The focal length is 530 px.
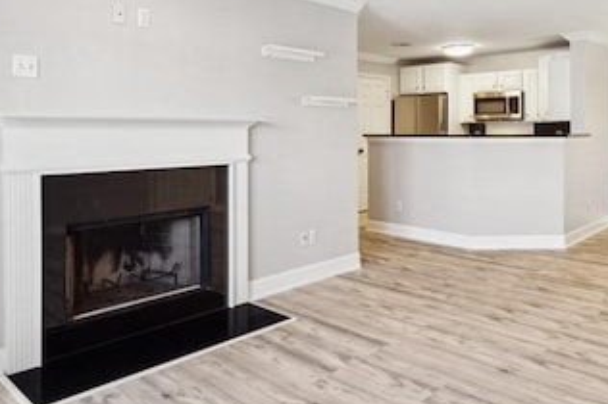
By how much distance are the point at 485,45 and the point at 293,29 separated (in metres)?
3.56

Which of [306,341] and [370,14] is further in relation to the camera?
[370,14]

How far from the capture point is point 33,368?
2999mm

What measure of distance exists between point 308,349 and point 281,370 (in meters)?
0.29

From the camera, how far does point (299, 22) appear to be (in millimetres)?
4060

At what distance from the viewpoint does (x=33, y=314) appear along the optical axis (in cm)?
299

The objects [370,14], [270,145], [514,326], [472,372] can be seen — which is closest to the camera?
[472,372]

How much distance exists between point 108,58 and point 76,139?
0.52 meters

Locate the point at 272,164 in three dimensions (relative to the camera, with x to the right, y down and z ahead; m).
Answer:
(-0.23, -0.31, 4.05)

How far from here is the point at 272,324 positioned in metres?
3.52

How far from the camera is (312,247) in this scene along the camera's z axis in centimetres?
442

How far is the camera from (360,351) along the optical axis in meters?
3.11

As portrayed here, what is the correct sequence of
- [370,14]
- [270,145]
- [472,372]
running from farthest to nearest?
[370,14] → [270,145] → [472,372]

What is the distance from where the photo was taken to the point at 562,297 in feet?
12.8

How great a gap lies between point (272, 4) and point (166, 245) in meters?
1.92

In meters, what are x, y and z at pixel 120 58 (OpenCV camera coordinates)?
(-1.10, -0.87, 3.15)

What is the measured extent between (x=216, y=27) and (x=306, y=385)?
92.4 inches

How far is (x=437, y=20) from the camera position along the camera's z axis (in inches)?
199

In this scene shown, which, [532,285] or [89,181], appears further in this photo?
[532,285]

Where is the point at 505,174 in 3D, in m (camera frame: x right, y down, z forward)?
(2.12, -0.31, 5.39)

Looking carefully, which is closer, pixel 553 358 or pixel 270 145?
pixel 553 358

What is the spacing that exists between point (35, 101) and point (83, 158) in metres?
0.40

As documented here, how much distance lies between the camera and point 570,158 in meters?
5.43
